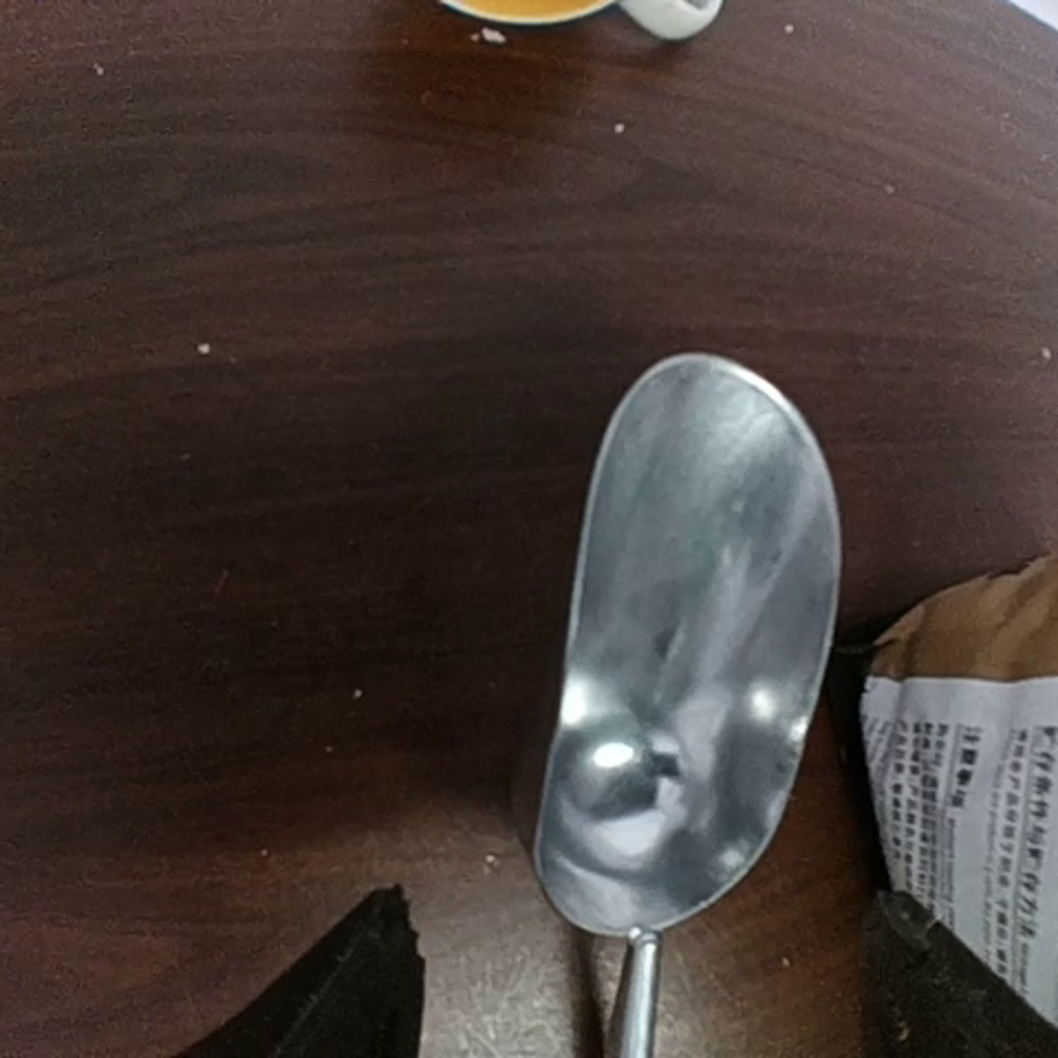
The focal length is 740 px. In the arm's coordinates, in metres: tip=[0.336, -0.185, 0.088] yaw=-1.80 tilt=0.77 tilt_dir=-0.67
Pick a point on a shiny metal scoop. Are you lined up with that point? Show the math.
Shiny metal scoop: at (710, 541)
Where the gripper would land if it went straight down: (553, 880)
Gap right in the picture ≈ 0.021 m
Gap up in the picture ≈ 0.063 m
Picture right, in the arm's axes = (cos(yaw), sin(yaw)) = (cos(-1.80), sin(-1.80)) = (-0.227, -0.974)
Picture up, in the arm's axes = (-sin(yaw), cos(yaw)) = (0.974, -0.227)
Move = gap right · picture right + gap up · picture up = 0.021 · (-0.227, -0.974) + 0.063 · (0.974, -0.227) = (0.057, -0.035) m
New position = tip + move = (0.336, -0.185) + (0.057, -0.035) = (0.393, -0.220) m
Length of the move = √(0.057² + (-0.035)²) = 0.067 m
Lined up (within 0.02 m)? 0.067 ≥ 0.02, so no
